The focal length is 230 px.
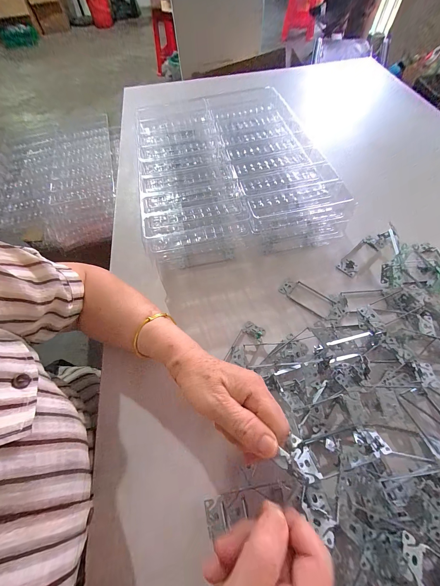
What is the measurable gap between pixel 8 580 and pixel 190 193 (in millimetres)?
494

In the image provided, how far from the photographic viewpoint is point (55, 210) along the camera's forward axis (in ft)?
2.071

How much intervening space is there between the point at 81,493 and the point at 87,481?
0.014m

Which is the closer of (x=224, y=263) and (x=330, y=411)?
(x=330, y=411)

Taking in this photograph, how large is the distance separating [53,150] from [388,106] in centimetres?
99.6

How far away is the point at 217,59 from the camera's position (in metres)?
1.613

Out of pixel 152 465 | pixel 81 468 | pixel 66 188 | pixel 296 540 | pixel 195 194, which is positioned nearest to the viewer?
pixel 296 540

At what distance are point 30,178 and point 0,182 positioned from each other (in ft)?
0.264

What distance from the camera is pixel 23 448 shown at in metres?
0.184

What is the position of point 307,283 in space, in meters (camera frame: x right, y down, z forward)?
(0.151, -0.016, 0.405)

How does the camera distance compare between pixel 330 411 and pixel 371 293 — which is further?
pixel 371 293

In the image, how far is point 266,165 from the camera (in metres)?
0.457

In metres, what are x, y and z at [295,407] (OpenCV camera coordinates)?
(0.094, 0.143, 0.293)

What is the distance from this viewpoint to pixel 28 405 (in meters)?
0.197

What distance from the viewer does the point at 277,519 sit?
0.595ft

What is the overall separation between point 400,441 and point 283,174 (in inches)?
17.82

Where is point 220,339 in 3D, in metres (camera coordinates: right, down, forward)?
(0.000, 0.072, 0.367)

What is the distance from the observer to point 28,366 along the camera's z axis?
0.714 feet

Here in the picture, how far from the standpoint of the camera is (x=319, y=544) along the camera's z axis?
173mm

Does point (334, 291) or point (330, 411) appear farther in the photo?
point (334, 291)

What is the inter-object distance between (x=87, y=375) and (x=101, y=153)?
71.3 centimetres

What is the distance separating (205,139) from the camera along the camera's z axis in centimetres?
51.4

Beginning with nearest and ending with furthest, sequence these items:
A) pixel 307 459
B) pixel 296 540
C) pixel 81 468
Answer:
pixel 296 540, pixel 81 468, pixel 307 459
